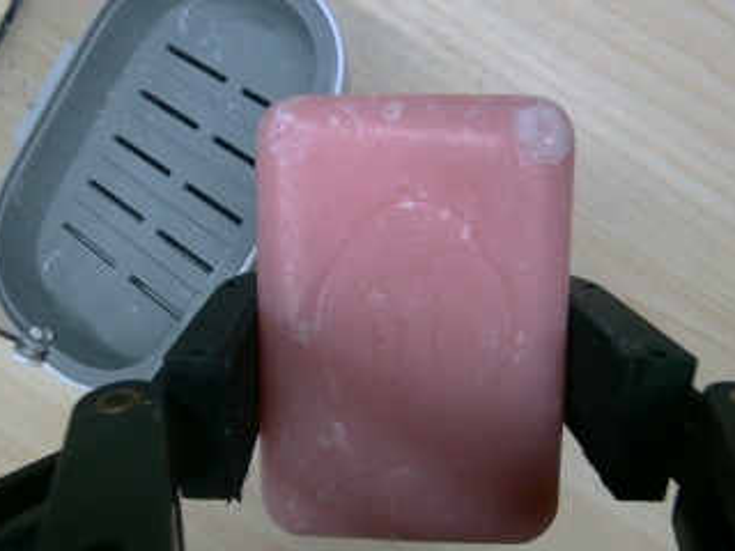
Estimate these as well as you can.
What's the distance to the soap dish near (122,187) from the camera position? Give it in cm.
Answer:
16.0 cm
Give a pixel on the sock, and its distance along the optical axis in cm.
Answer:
No sock visible
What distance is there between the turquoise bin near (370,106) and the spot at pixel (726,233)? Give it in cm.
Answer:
Not in frame
